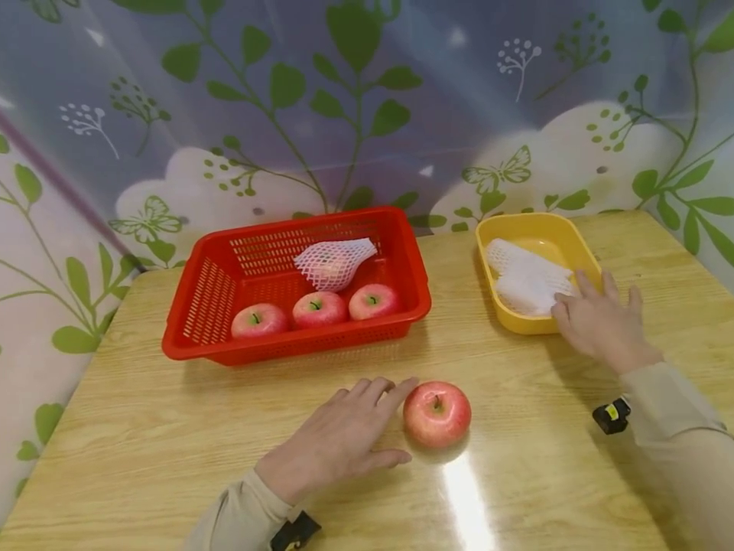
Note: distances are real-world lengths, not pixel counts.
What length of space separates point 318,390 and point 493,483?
0.256 meters

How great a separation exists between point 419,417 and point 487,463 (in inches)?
4.08

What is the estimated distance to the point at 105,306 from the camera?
0.692m

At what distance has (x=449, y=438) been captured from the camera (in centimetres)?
41.4

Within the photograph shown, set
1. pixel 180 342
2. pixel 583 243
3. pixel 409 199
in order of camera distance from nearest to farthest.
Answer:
pixel 180 342 → pixel 583 243 → pixel 409 199

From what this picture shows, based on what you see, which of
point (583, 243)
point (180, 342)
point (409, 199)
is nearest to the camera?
point (180, 342)

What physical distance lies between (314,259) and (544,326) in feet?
1.169

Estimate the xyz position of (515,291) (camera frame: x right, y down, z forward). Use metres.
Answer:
(0.209, 0.025, 0.525)

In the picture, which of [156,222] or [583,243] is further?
[156,222]

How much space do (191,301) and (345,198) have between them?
0.980 feet

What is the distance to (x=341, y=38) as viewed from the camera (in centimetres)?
47.5

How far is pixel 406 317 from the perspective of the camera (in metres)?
0.494

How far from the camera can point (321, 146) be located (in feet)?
1.922

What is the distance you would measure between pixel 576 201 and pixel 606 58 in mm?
274

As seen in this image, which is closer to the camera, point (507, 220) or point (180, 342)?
point (180, 342)

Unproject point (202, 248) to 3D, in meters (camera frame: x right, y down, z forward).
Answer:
(-0.262, -0.047, 0.641)

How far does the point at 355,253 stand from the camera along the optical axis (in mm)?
626

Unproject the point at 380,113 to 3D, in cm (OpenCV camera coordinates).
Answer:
(2.1, -25.6, 54.8)

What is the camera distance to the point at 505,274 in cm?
55.9

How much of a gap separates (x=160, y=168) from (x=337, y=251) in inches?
12.44

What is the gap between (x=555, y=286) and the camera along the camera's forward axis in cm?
55.7

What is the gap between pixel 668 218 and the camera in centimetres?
64.4
